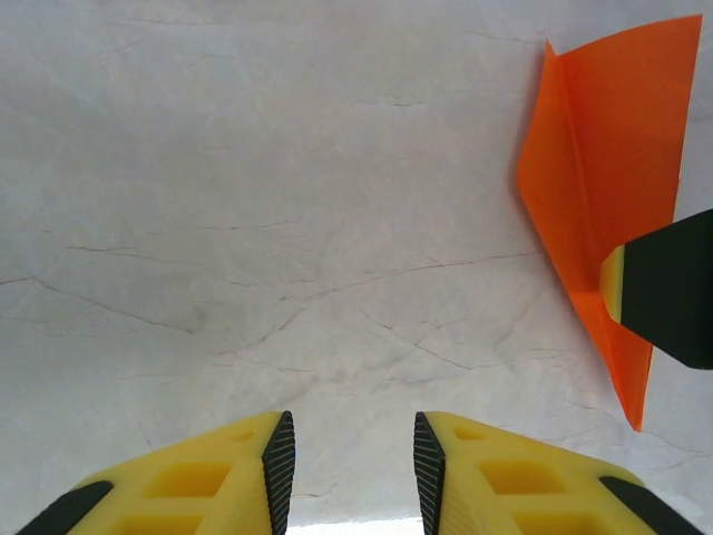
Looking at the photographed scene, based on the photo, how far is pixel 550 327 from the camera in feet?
0.74

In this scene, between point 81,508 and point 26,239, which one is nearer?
point 81,508

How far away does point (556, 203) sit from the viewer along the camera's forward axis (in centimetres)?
23.3

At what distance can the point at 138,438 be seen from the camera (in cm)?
16.2

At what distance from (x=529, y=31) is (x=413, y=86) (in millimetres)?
87

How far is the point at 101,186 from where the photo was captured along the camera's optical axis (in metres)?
0.17

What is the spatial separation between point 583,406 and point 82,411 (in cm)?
22.9

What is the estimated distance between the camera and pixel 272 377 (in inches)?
7.05

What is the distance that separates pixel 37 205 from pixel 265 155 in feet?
0.29

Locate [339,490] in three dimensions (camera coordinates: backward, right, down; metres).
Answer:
(-0.182, -0.005, 0.093)

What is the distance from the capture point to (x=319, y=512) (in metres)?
0.18

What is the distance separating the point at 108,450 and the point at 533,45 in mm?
285

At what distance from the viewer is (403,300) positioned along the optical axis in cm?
20.1

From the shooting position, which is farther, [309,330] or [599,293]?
[599,293]

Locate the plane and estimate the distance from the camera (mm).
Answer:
(606,168), 228 mm

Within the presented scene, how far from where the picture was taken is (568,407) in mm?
222

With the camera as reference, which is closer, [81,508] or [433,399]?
[81,508]

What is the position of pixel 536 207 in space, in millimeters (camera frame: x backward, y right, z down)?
(-229, 98, -32)
